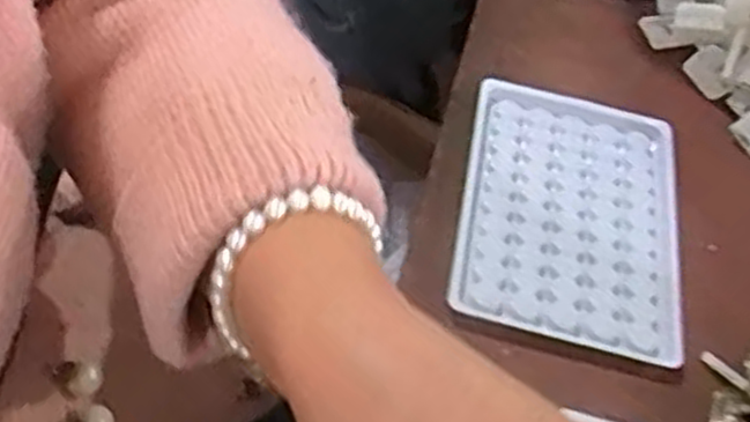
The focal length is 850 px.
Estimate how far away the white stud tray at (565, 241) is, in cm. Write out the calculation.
Endpoints: (565, 95), (565, 343)
Physical span: about 11.1 cm
Span in the image = 343 - 95 = 248 px
Depth = focal length * physical span / span in the image = 850 * 11.1 / 248 = 38.0 cm
